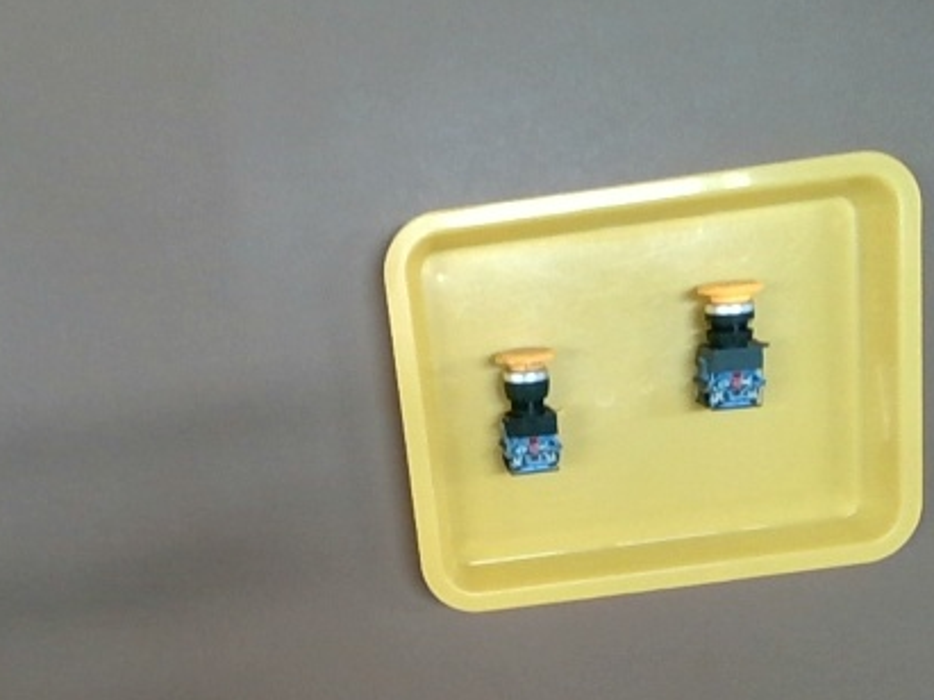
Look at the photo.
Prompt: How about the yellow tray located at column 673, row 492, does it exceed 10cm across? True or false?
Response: True

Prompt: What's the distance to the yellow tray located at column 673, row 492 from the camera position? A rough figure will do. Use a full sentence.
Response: Relative to the camera, the yellow tray located at column 673, row 492 sits at a depth of 60cm.

